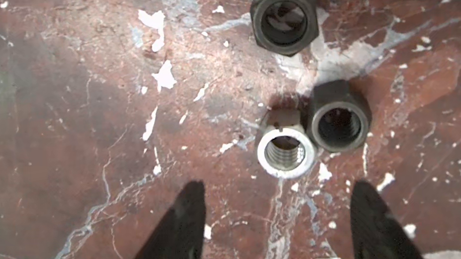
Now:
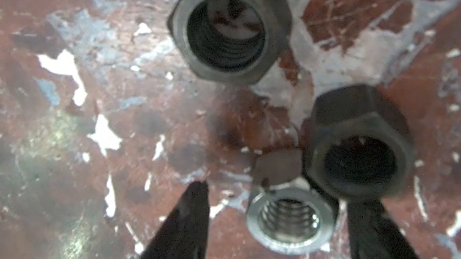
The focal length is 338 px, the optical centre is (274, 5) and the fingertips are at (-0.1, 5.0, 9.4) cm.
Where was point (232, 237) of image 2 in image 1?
[231, 170]
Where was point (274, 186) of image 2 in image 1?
[281, 127]
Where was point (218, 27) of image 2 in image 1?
[269, 19]
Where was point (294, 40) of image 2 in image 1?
[317, 38]
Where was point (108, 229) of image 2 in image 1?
[138, 150]
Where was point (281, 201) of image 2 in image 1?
[283, 138]
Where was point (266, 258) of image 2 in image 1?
[250, 190]
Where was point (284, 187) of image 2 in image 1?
[288, 128]
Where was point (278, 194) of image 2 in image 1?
[283, 132]
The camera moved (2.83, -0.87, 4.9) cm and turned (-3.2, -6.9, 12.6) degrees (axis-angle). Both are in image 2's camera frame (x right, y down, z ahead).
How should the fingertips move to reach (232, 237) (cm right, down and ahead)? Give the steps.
Same point in image 1: (231, 170)
Lens distortion: small
With the camera's turn undone = (231, 170) rotated by (3.2, 6.9, -12.6) degrees = (306, 148)
Disparity in y = 148 - 237 = -89 px
Pixels from centre = 148 - 5 = 143 px
Depth = (focal length · move down - pixels from centre · move ahead) / disparity = (338 · (-0.87) - 143 · 4.9) / (-89) = (-294.06 - 700.7) / (-89) = -994.76 / (-89) = 11.2 cm
Right of the camera ≈ -1.4 cm
Down from the camera ≈ 7.2 cm
Offset = (right, down, depth) - fingertips = (-1.4, 7.2, 11.2) - (-0.1, 5.0, 9.4) = (-1.3, 2.2, 1.8) cm
Between the fingers? no
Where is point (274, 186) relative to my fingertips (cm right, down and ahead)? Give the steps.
Same point in image 1: (281, 127)
Lens distortion: small
With the camera's turn undone = (281, 127) rotated by (3.2, 6.9, -12.6) degrees = (346, 99)
Disparity in y = 99 - 186 = -87 px
Pixels from centre = 99 - 5 = 94 px
Depth = (focal length · move down - pixels from centre · move ahead) / disparity = (338 · (-0.87) - 94 · 4.9) / (-87) = (-294.06 - 460.6) / (-87) = -754.66 / (-87) = 8.7 cm
Right of the camera ≈ 0.0 cm
Down from the camera ≈ 4.4 cm
Offset = (right, down, depth) - fingertips = (0.0, 4.4, 8.7) - (-0.1, 5.0, 9.4) = (0.1, -0.6, -0.7) cm
Between the fingers? yes
